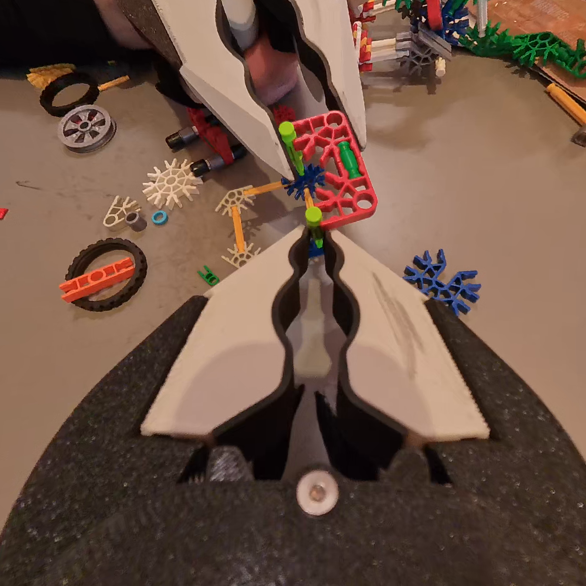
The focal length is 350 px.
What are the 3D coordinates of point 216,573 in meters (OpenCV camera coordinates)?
(-0.009, 0.034, 0.047)

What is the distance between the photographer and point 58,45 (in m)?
0.277

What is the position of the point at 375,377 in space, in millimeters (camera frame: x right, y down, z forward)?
(18, 17, 74)

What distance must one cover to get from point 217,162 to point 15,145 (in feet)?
0.565

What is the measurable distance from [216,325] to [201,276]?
0.120 meters

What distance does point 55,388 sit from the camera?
19.4 cm

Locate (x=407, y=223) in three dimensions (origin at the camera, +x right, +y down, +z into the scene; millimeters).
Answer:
(66, -40, 194)

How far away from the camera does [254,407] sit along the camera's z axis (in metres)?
0.070

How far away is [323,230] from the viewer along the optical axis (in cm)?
13.3

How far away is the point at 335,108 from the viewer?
0.460 ft

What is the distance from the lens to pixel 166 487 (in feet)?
0.195

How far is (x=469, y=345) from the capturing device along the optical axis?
0.080 metres

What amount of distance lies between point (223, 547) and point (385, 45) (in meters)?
0.269

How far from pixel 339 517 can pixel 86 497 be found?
3.9 centimetres

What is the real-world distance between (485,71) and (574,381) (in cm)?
21.1

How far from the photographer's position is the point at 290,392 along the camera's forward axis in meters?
0.076

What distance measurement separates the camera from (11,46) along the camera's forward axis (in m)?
0.280
